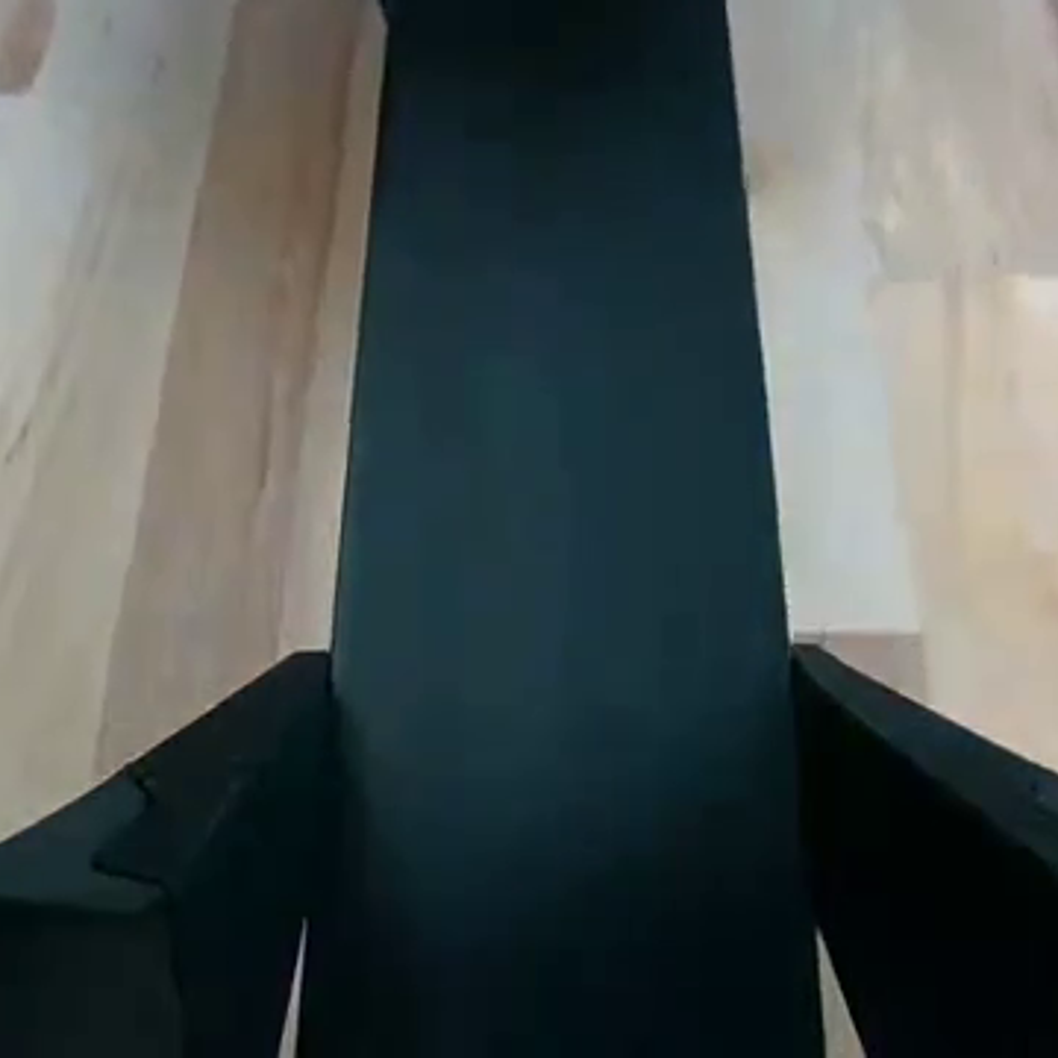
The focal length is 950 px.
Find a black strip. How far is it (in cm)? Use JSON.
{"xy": [565, 921], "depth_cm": 8.0}
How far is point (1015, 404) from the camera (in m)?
0.161
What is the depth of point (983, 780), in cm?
7.2
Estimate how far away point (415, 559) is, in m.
0.098
